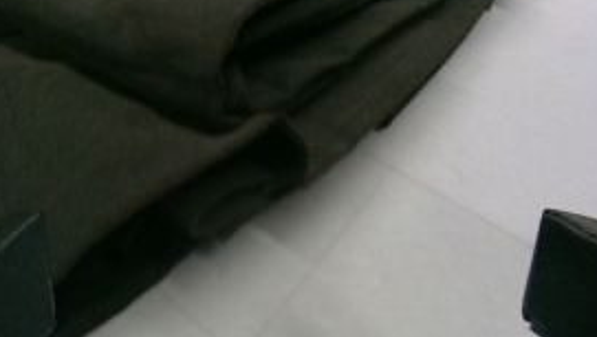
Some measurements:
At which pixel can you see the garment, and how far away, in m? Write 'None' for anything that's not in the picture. x=139, y=106, 0.155 m
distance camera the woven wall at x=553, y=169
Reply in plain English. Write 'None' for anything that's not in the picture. None
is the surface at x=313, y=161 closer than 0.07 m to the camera no
